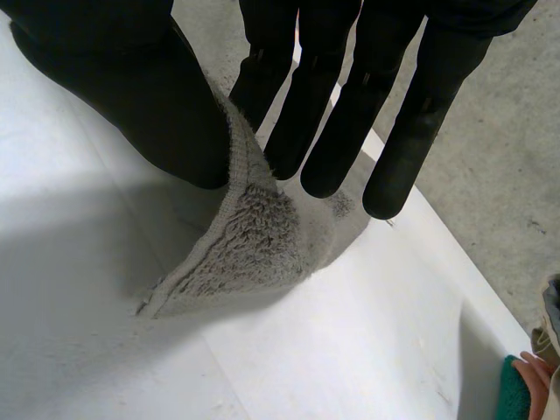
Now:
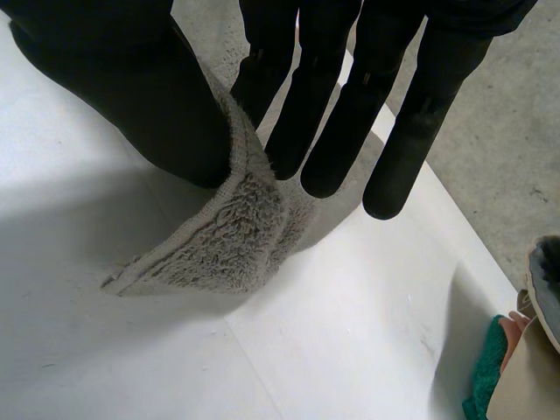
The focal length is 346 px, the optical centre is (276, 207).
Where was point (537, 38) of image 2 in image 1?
[524, 75]
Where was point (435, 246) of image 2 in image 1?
[439, 283]
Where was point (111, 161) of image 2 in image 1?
[104, 208]
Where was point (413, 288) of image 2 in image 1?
[423, 331]
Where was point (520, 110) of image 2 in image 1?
[512, 143]
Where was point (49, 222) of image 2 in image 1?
[31, 284]
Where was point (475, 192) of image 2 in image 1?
[472, 225]
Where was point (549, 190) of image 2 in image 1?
[546, 222]
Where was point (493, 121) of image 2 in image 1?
[487, 153]
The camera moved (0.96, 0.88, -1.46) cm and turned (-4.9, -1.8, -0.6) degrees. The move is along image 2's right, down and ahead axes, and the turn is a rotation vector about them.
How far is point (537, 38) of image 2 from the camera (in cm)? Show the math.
Same point in image 1: (524, 75)
Lens distortion: small
Corrected for the turn = (524, 75) rotated by (4.9, 1.8, 0.6) degrees = (552, 39)
Shift in x = 552 - 537 = 15 px
Pixels from centre = 552 - 276 = 276 px
Depth = (focal length * move right - pixels from centre * move ahead) / shift = (346 * 0.96 - 276 * (-1.46)) / 15 = (332.16 - (-402.96)) / 15 = 735.12 / 15 = 49.0 cm
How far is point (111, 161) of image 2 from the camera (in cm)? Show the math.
Same point in image 1: (104, 208)
Lens distortion: small
Corrected for the turn = (104, 208) rotated by (4.9, 1.8, 0.6) degrees = (117, 177)
Shift in y = 177 - 161 = 16 px
Pixels from centre = 177 - 207 = -30 px
Depth = (focal length * move down - pixels from centre * move ahead) / shift = (346 * 0.88 - (-30) * (-1.46)) / 16 = (304.48 - 43.8) / 16 = 260.68 / 16 = 16.3 cm
